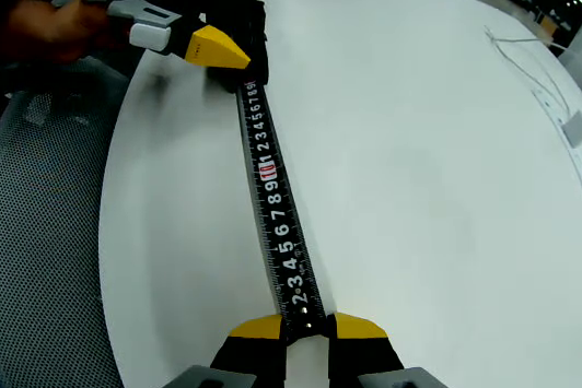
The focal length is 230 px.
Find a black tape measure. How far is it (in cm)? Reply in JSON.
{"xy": [290, 273], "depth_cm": 11.4}
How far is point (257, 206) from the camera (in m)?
0.132
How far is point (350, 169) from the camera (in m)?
0.154
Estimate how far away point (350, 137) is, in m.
0.164
